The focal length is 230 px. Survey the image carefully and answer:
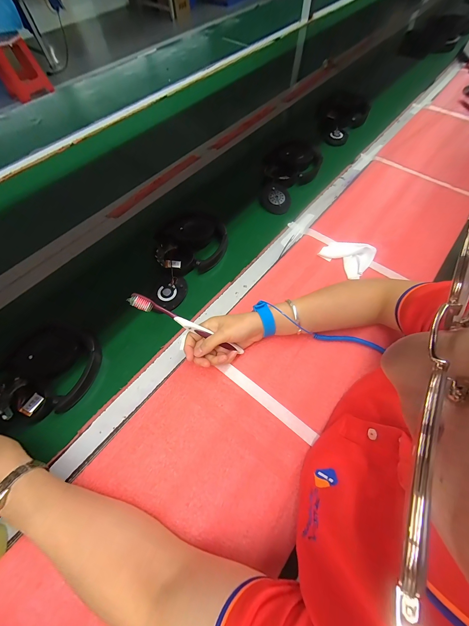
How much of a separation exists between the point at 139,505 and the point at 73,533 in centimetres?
7.4

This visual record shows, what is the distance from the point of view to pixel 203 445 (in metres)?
0.33

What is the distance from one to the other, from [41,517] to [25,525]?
18 mm

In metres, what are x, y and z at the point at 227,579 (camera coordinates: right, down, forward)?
(-0.007, 0.272, 0.232)

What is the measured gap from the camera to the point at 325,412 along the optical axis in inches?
13.79

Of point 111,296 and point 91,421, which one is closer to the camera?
point 91,421

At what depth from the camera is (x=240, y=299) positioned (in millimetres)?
451

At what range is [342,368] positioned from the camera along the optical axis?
384 millimetres

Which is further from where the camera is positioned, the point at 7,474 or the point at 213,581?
the point at 7,474

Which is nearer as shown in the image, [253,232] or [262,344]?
[262,344]

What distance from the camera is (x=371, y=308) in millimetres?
369

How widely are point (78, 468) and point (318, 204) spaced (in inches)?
27.03

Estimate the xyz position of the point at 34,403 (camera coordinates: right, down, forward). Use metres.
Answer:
(-0.312, 0.142, 0.361)

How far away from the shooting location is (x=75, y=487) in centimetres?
29.1

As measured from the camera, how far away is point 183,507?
0.30m

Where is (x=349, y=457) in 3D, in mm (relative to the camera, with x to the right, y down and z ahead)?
(128, 161, 257)

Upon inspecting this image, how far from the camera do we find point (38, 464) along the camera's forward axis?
29.3 centimetres

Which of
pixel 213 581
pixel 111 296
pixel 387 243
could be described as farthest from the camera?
pixel 111 296

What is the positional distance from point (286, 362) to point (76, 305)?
715 millimetres

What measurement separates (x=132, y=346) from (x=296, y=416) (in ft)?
1.00

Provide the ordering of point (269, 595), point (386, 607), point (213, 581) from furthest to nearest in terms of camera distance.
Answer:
point (213, 581) > point (269, 595) > point (386, 607)

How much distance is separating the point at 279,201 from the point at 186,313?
0.34 meters

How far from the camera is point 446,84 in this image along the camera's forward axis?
0.88 metres
